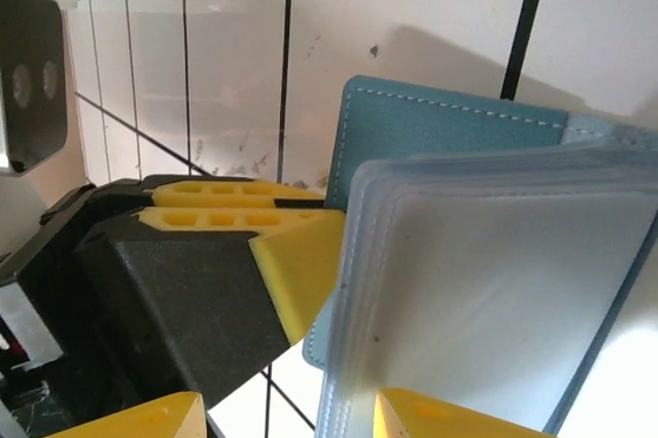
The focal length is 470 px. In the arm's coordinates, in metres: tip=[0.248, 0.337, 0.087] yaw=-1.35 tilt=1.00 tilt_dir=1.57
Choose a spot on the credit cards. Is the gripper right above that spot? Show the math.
Credit cards: at (482, 308)
Going straight down, the gripper lands at: (333, 396)
Gap right in the picture ≈ 0.017 m
Gap up in the picture ≈ 0.020 m
Picture right, in the arm's axes = (cos(yaw), sin(yaw)) = (cos(-1.35), sin(-1.35)) = (0.219, -0.976)
Picture up, in the arm's axes = (-sin(yaw), cos(yaw)) = (0.976, 0.219)
Move = gap right · picture right + gap up · picture up = 0.017 · (0.219, -0.976) + 0.020 · (0.976, 0.219) = (0.023, -0.012) m
Target = tip + move = (0.248, 0.337) + (0.023, -0.012) = (0.271, 0.325) m
Length of the move = √(0.023² + (-0.012)²) = 0.026 m
Lined up (within 0.02 m)? 0.026 ≥ 0.02, so no
